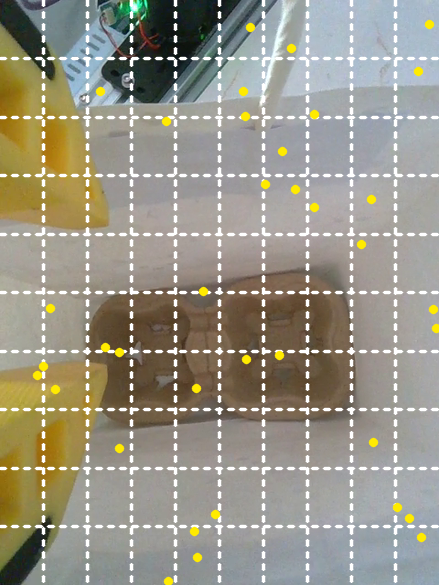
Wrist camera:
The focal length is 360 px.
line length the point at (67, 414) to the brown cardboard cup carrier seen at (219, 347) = 21.1 cm
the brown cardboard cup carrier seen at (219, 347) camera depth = 27.8 cm
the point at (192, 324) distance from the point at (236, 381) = 5.6 cm
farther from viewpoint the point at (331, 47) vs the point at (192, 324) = the point at (331, 47)
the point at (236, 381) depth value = 28.0 cm
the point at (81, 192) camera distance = 7.5 cm
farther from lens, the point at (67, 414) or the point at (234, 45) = the point at (234, 45)
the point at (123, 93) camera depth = 37.5 cm
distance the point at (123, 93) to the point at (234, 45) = 13.1 cm
